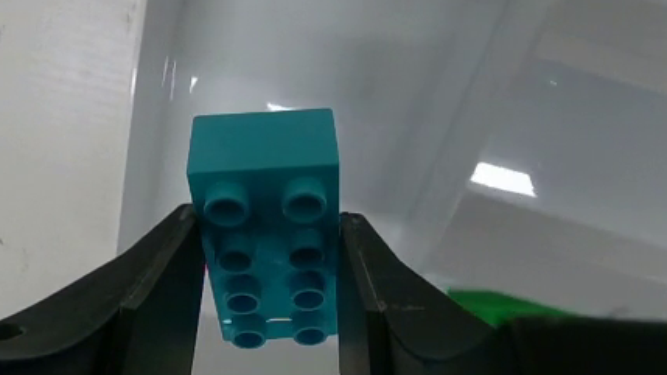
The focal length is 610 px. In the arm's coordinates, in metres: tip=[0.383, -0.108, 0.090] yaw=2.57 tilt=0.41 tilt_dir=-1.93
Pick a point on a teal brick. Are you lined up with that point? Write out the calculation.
Teal brick: at (266, 224)
Going straight down, the gripper lands at: (264, 223)
Gap right in the image ≈ 0.002 m
Gap up in the image ≈ 0.007 m
Image right, in the arm's axes = (cos(yaw), sin(yaw)) = (cos(2.57), sin(2.57)) = (-0.841, 0.541)
Image up, in the arm's axes = (-sin(yaw), cos(yaw)) = (-0.541, -0.841)
Move = gap right * image right + gap up * image up = 0.002 * (-0.841, 0.541) + 0.007 * (-0.541, -0.841) = (-0.005, -0.005) m
New position = tip + move = (0.383, -0.108) + (-0.005, -0.005) = (0.378, -0.113) m
Distance to move = sqrt((-0.005)^2 + (-0.005)^2) = 0.007 m
Lined up (within 0.02 m)? 0.007 < 0.02, so yes
